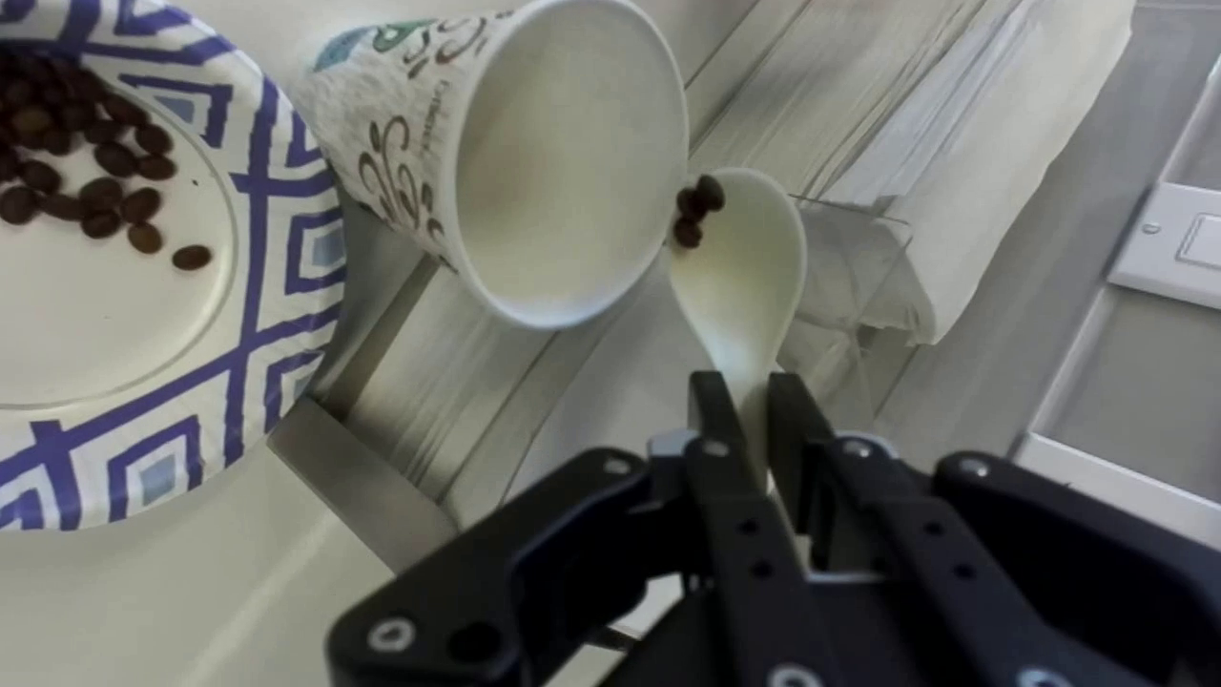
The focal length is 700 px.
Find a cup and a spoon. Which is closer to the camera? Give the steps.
Cup: pixel (498, 120), depth ≈ 25.9 cm
Spoon: pixel (739, 275), depth ≈ 19.1 cm
Comparison: 19.1 < 25.9
Closer: spoon
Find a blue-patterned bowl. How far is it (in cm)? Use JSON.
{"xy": [163, 356], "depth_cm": 23.0}
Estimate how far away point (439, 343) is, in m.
0.27
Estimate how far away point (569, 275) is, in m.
0.22
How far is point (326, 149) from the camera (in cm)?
21.5
